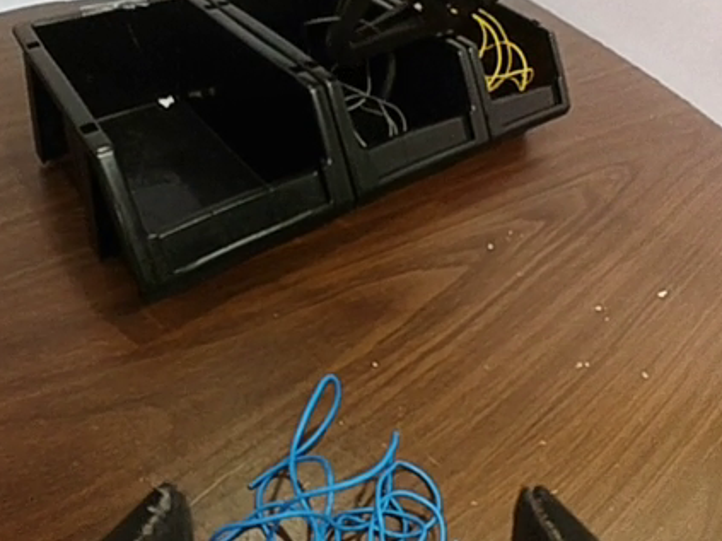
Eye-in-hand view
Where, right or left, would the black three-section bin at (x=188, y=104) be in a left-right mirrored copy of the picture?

Right

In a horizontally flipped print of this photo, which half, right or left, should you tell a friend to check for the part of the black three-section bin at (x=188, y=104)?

Right

